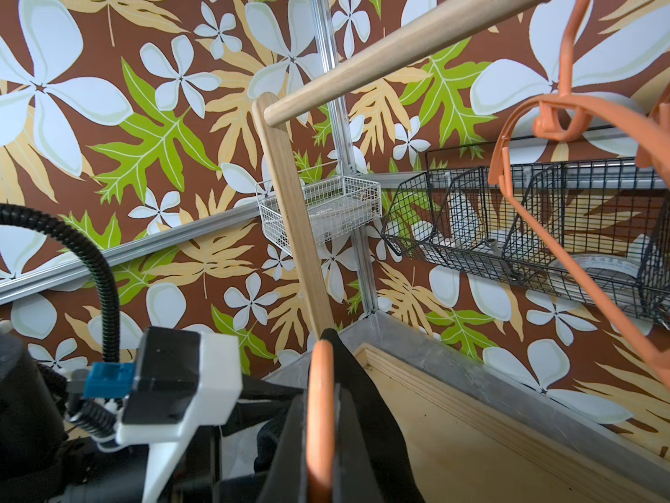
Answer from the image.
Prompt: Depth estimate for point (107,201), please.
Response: 50.7 centimetres

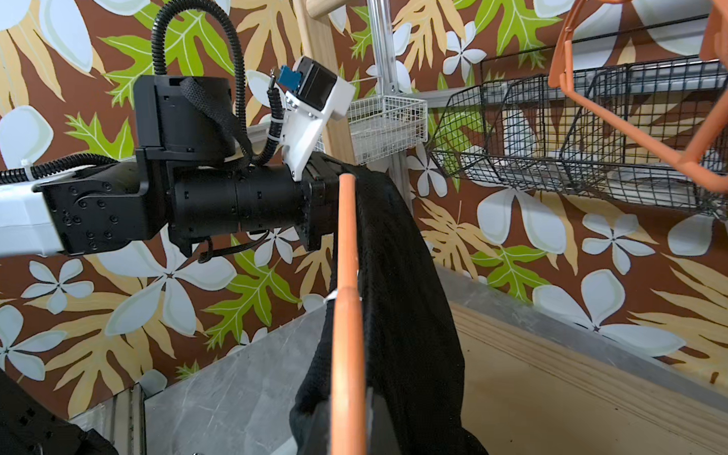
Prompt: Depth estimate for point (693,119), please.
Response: 45.8 centimetres

